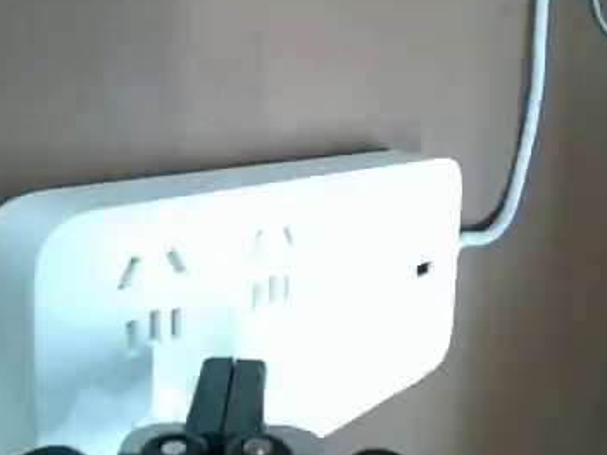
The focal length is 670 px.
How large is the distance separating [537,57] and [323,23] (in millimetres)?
193

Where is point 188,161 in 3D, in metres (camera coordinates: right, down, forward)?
(-0.034, -0.020, 0.194)

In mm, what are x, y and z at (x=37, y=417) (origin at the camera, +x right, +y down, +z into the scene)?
(-55, 39, 139)

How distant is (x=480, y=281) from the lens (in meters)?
0.373

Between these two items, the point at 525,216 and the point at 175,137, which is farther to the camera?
the point at 525,216

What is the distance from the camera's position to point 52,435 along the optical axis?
0.142m

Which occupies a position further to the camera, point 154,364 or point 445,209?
point 445,209

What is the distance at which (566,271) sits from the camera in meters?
0.490

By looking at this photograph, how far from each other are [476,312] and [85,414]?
268 mm

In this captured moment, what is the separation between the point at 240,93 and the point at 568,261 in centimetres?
35.5

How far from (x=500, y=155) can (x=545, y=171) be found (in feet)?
0.239

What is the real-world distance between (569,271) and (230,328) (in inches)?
14.93

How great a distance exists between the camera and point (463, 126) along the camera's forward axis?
1.078 feet

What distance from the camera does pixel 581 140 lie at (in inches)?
18.61

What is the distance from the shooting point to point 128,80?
0.173 m

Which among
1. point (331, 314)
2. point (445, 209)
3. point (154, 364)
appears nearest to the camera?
point (154, 364)

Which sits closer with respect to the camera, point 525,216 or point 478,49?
point 478,49

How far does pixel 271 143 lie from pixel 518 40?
0.207 m

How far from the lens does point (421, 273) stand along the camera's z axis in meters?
0.253

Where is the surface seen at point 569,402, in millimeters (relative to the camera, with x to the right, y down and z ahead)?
(209, 137, 546)

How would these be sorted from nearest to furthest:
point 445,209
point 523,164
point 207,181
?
point 207,181, point 445,209, point 523,164

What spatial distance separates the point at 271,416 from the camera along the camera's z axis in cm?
19.7

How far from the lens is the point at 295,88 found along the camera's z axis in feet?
0.742
